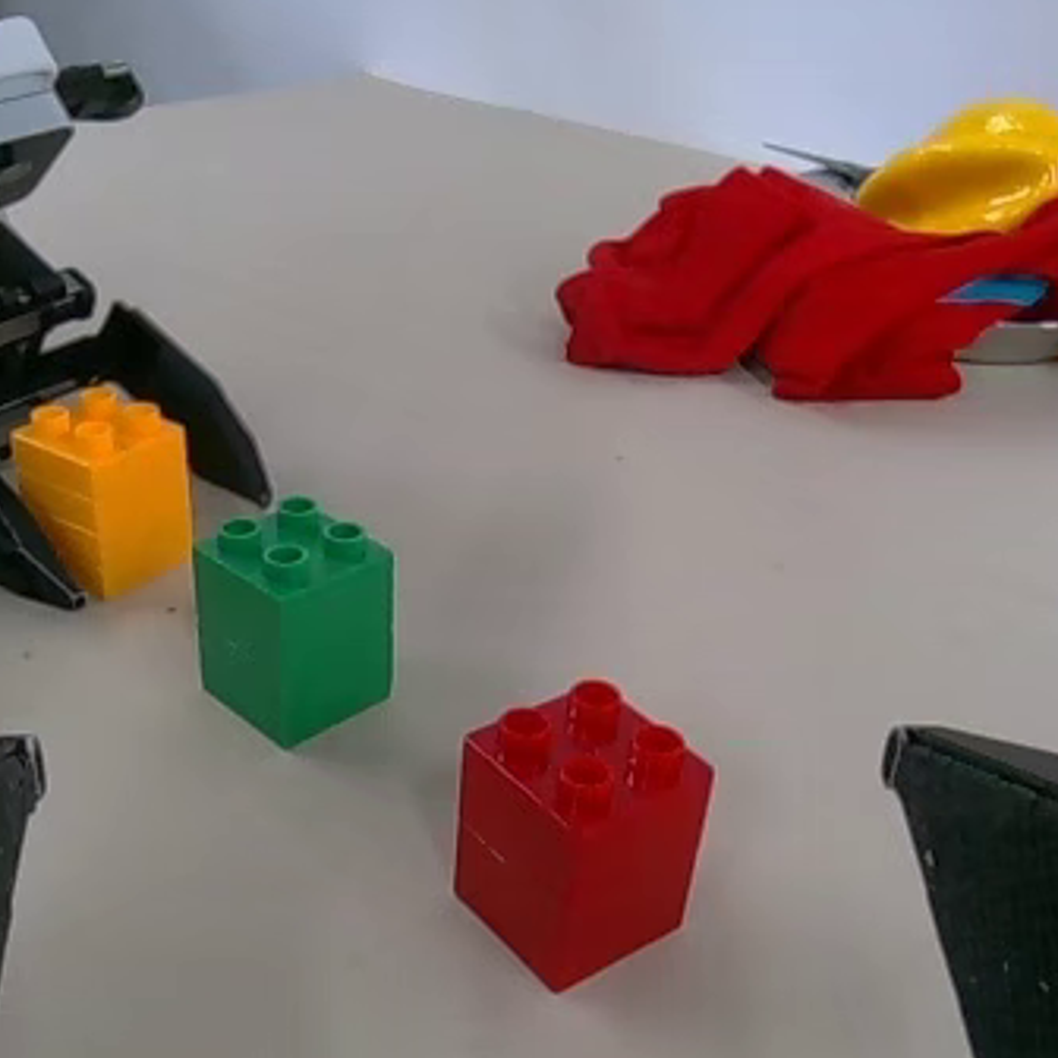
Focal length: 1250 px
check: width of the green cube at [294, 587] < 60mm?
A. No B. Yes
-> B. Yes
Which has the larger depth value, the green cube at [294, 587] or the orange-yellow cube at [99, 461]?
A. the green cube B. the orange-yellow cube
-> B. the orange-yellow cube
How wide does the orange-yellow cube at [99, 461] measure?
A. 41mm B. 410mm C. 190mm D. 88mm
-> A. 41mm
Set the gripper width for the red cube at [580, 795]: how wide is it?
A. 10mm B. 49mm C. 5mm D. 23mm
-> B. 49mm
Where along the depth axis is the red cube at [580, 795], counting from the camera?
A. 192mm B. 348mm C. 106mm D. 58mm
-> A. 192mm
